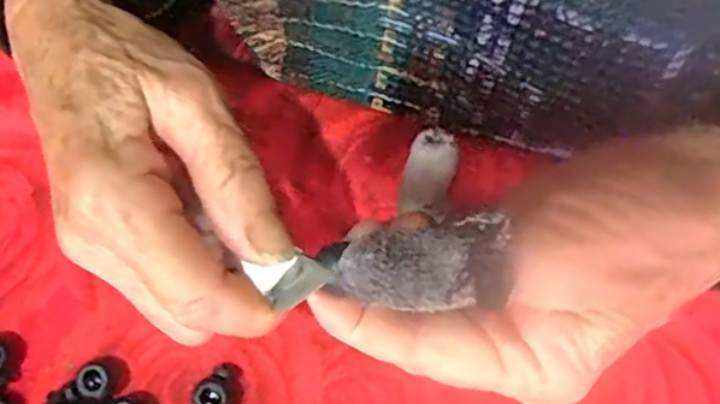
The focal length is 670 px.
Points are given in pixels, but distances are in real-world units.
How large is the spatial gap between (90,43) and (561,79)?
148mm

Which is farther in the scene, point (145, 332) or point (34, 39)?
point (145, 332)

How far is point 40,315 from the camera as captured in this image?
0.248 metres

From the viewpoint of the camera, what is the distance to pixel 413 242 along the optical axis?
0.637 feet

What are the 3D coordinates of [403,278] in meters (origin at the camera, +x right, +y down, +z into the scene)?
(0.012, 0.022, 0.191)

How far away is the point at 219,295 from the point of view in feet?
0.616

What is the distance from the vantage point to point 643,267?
0.188m

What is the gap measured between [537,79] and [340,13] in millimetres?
74

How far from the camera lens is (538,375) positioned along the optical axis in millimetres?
195

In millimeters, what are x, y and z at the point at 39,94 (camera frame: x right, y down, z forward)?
(-97, -33, 193)

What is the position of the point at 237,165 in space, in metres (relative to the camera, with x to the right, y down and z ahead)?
(-0.035, -0.010, 0.189)

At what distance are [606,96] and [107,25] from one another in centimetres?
15.8

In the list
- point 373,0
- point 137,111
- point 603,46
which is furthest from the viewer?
point 373,0

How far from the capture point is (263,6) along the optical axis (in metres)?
0.257

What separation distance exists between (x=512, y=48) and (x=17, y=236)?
197mm

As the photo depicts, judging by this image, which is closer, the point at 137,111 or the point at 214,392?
the point at 137,111

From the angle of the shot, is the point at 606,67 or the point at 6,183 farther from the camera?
the point at 6,183

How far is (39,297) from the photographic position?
0.249 metres

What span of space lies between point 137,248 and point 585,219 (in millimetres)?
121

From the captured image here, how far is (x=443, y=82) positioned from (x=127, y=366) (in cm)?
16.4

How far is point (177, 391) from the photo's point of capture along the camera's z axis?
9.81 inches

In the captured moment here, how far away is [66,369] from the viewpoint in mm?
247

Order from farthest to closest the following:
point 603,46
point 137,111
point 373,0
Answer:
point 373,0 > point 603,46 > point 137,111
